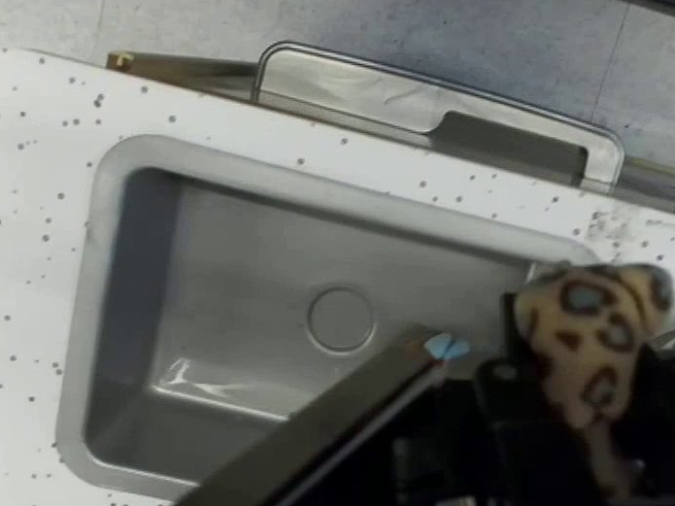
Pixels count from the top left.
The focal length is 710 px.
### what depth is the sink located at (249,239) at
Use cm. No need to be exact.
I'd estimate 42 centimetres.

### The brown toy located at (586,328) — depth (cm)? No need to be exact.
Its depth is about 13 centimetres.

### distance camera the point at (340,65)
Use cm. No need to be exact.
It's roughly 48 centimetres from the lens.

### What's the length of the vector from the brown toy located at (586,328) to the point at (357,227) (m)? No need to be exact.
Estimated: 0.28 metres.

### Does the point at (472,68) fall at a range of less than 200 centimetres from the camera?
Yes

